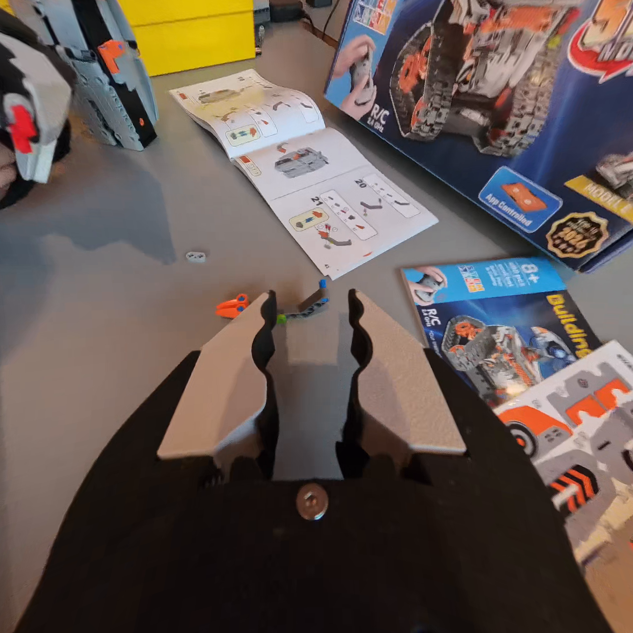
- What distance separates the surface at (202, 313) from the camera?
- ~20 cm
- What's the distance to the surface at (44, 538) from the camera position?
- ~13 cm
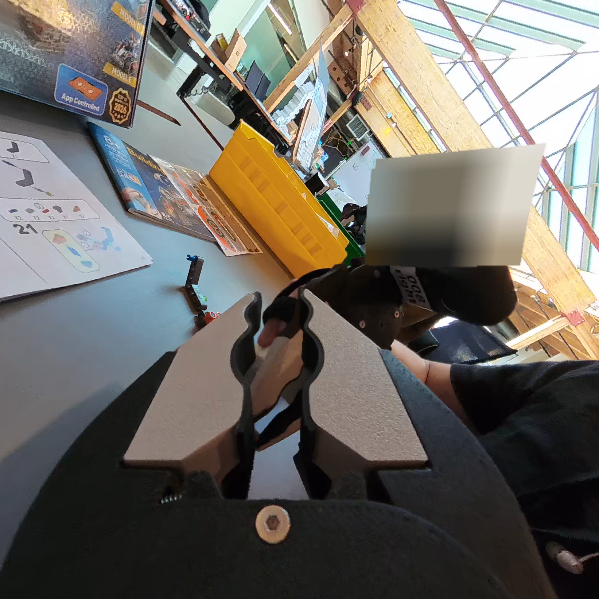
- What distance separates the surface at (264, 182) from the camera?
- ~52 cm
- What's the distance to the surface at (85, 465) from the camera position?
- ~6 cm
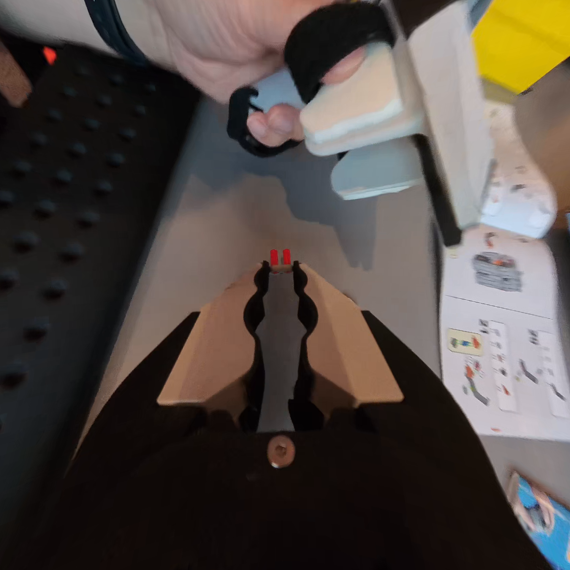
- What distance separates the surface at (117, 26) from the camera?
- ~13 cm
- What's the distance to the surface at (309, 275) from the camera position?
- ~12 cm
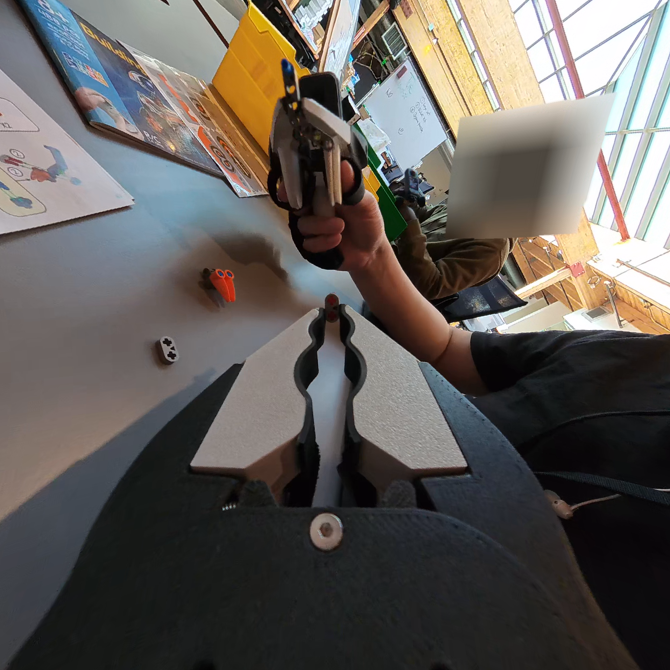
- What distance separates the surface at (232, 80) from the camera?
- ~39 cm
- What's the distance to the surface at (429, 653) from the camera position?
- ~4 cm
